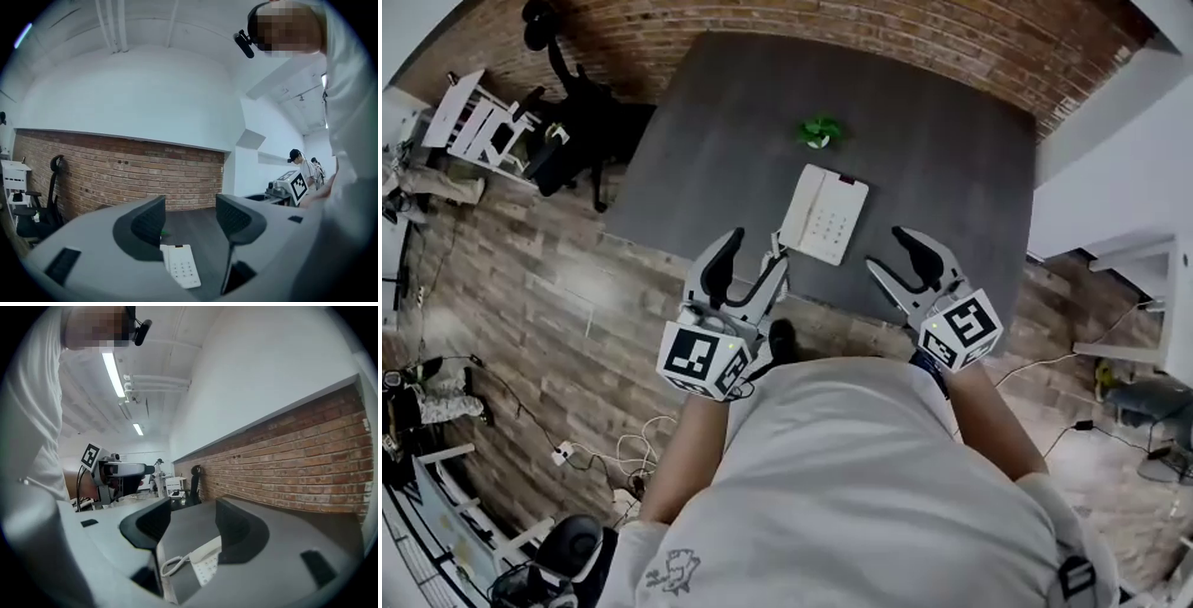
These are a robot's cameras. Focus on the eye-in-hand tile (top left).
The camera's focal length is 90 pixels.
[request] Say the depth of the surface at (130, 180).
(1) 28.9 inches
(2) 49.4 inches
[reply] (1) 28.9 inches
[request] Tell me the distance from the camera to the surface at (171, 155).
(1) 34.9 inches
(2) 21.9 inches
(3) 13.7 inches
[reply] (1) 34.9 inches
[request] What's the z-distance of the surface at (182, 134) from the camera?
(1) 15.9 inches
(2) 31.7 inches
[reply] (2) 31.7 inches
[request] What is the depth value of the surface at (242, 171)?
(1) 34.2 inches
(2) 13.3 inches
(3) 21.3 inches
[reply] (1) 34.2 inches
